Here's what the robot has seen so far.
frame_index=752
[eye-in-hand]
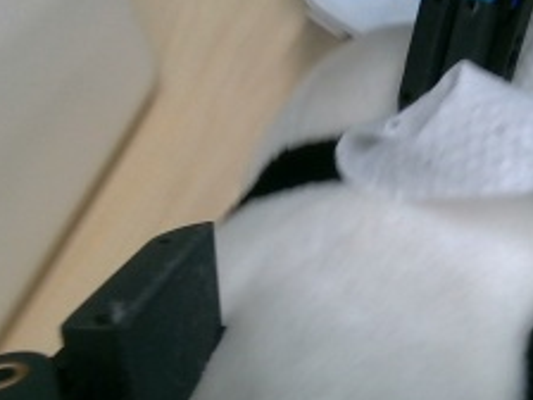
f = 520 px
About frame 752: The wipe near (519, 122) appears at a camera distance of 0.104 m.
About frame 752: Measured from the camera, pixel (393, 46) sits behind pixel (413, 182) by 0.044 m.
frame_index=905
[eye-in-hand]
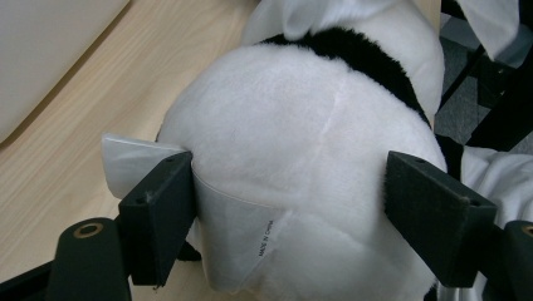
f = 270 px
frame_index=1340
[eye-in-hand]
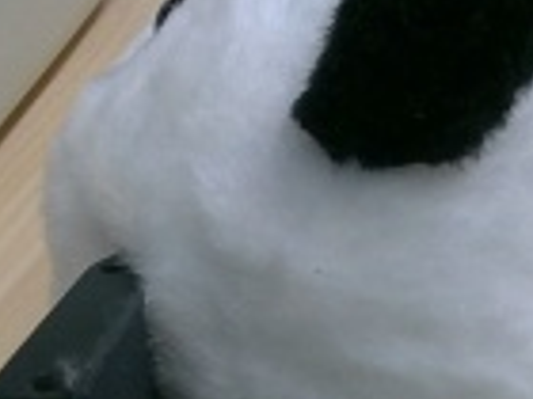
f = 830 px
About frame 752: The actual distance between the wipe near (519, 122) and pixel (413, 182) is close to 0.026 m.
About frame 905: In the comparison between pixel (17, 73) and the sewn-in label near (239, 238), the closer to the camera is the sewn-in label near (239, 238).
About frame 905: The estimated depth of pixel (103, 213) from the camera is 0.191 m.
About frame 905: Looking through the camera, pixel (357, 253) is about 0.089 m away.
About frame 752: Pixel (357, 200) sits 0.120 m from the camera.
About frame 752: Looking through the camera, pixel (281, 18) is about 0.384 m away.
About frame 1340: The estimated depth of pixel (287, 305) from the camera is 0.080 m.
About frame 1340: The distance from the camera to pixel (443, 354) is 0.076 m.
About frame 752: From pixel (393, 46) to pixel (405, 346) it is 0.096 m.
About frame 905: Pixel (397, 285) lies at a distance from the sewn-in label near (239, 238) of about 0.055 m.
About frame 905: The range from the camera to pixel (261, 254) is 0.092 m.
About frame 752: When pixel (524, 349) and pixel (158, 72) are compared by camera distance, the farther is pixel (158, 72).
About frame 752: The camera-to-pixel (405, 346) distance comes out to 0.102 m.
